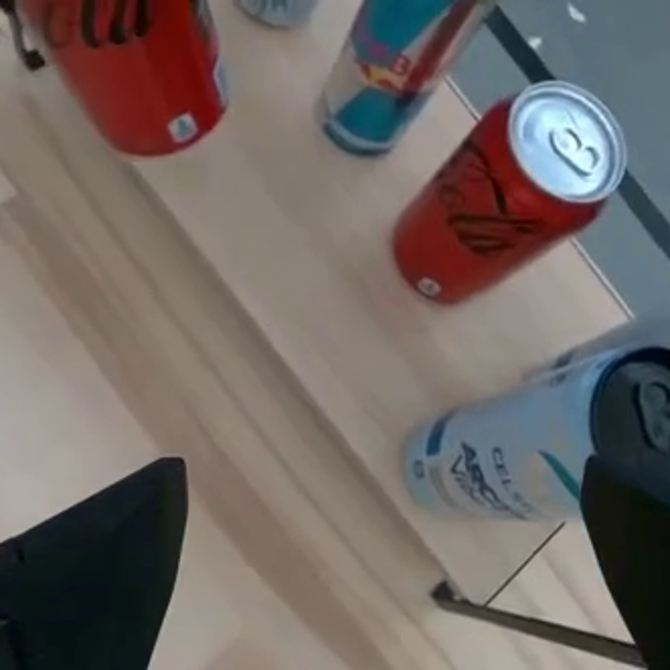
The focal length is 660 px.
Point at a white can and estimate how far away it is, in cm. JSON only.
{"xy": [626, 407], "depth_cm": 21.0}
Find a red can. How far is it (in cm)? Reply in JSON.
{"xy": [523, 185], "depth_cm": 26.0}
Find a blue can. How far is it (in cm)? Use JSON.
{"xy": [409, 33], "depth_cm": 28.4}
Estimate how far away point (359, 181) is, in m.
0.376
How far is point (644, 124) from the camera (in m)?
1.656
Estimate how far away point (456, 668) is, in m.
0.376
